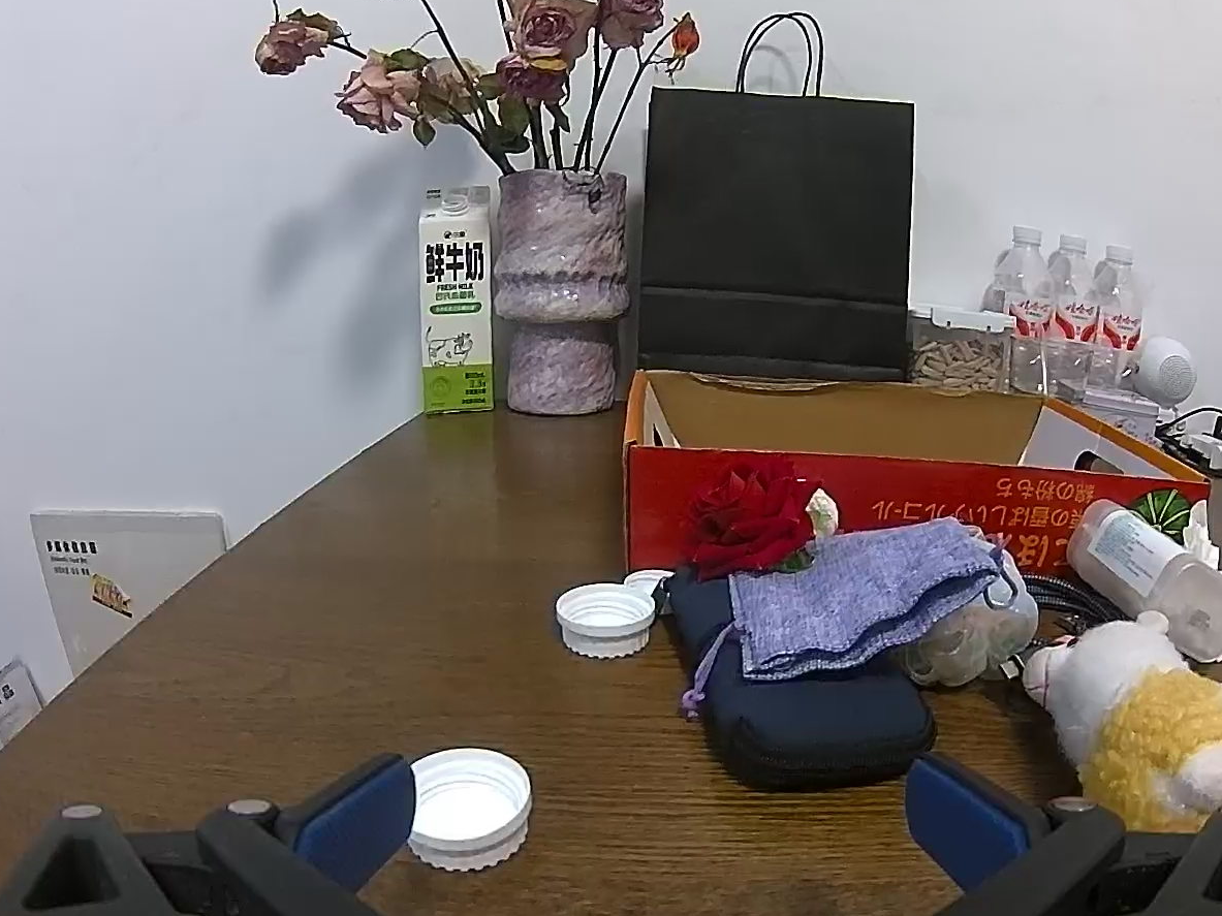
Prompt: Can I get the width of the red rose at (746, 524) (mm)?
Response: Approximately 49 mm.

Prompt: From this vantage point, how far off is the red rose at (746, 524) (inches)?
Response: The depth is 11.9 in.

